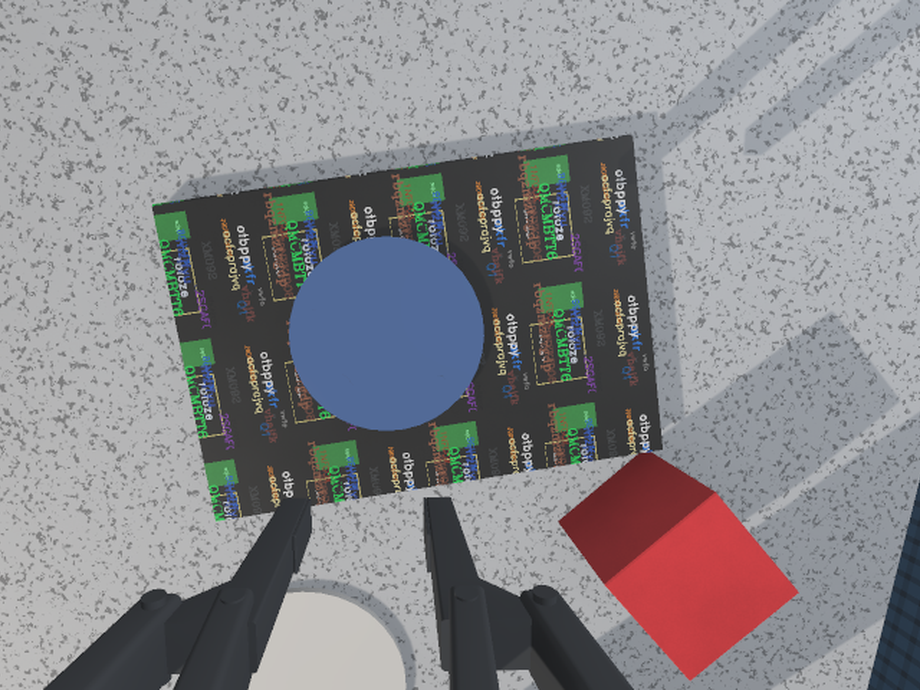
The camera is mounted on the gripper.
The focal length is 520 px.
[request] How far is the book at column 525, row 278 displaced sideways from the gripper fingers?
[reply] Roughly 6.7 cm right.
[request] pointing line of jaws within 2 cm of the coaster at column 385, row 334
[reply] No
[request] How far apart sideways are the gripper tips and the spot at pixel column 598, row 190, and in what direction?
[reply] It's 9.9 cm right.
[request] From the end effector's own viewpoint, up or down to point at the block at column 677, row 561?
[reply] It's down.
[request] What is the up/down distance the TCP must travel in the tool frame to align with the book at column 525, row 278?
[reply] That's 6.9 cm up, gripper frame.
